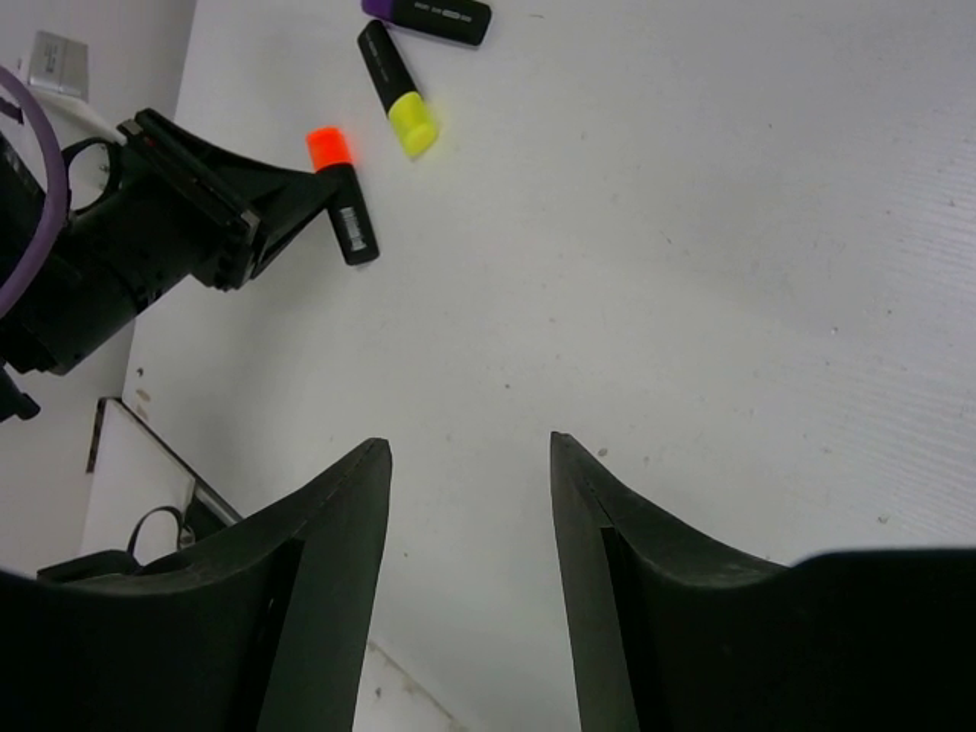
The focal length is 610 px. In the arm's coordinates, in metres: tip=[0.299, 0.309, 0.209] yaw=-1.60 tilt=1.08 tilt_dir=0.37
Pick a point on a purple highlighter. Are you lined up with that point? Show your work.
Purple highlighter: pixel (459, 22)
Spot straight below the gripper: (696, 429)
Offset right in the image ~ -0.122 m
Offset up in the image ~ 0.245 m
Image right, in the arm's axes = (cos(yaw), sin(yaw)) = (cos(-1.60), sin(-1.60)) = (-0.029, -1.000)
Image up, in the arm's axes = (-sin(yaw), cos(yaw)) = (1.000, -0.029)
Move = offset right * image right + offset up * image up = -0.122 * (-0.029, -1.000) + 0.245 * (1.000, -0.029) = (0.249, 0.115) m
Target = tip + move = (0.299, 0.309) + (0.249, 0.115) = (0.548, 0.424) m
Distance to move = sqrt(0.249**2 + 0.115**2) = 0.274 m
Lined up (within 0.02 m)? 0.274 >= 0.02, so no
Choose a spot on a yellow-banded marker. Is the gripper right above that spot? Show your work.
Yellow-banded marker: pixel (404, 107)
Spot straight below the gripper: (696, 429)
Offset right in the image ~ -0.167 m
Offset up in the image ~ 0.204 m
Image right, in the arm's axes = (cos(yaw), sin(yaw)) = (cos(-1.60), sin(-1.60)) = (-0.029, -1.000)
Image up, in the arm's axes = (-sin(yaw), cos(yaw)) = (1.000, -0.029)
Move = offset right * image right + offset up * image up = -0.167 * (-0.029, -1.000) + 0.204 * (1.000, -0.029) = (0.209, 0.161) m
Target = tip + move = (0.299, 0.309) + (0.209, 0.161) = (0.508, 0.470) m
Distance to move = sqrt(0.209**2 + 0.161**2) = 0.264 m
Lined up (within 0.02 m)? 0.264 >= 0.02, so no
